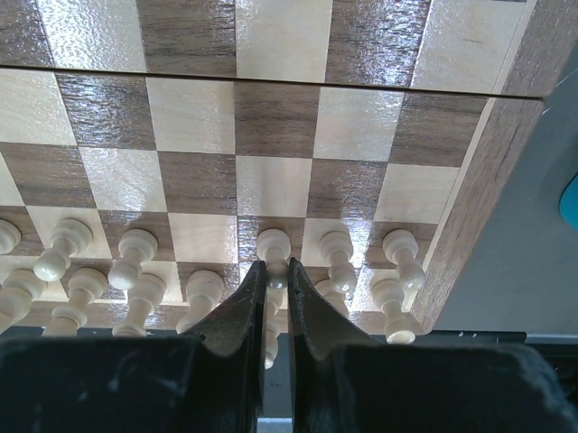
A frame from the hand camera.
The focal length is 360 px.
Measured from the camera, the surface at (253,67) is 0.121 metres away.
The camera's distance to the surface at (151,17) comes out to 0.111 metres.
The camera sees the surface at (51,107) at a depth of 0.127 metres.
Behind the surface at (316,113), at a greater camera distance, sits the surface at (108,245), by 0.036 metres.
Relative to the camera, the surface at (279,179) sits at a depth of 0.147 metres.
